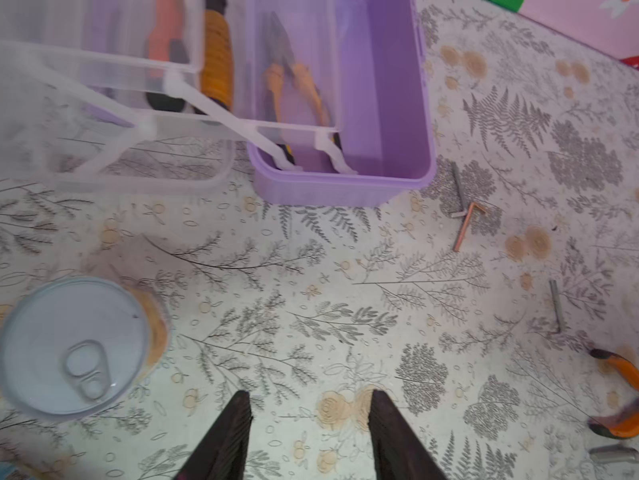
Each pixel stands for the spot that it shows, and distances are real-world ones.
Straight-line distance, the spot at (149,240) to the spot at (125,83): 130 mm.
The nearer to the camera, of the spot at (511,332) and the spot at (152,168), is the spot at (152,168).
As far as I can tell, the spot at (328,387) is 241 mm from the camera.
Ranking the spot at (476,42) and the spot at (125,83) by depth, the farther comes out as the spot at (476,42).
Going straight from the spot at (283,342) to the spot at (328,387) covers 57 mm.
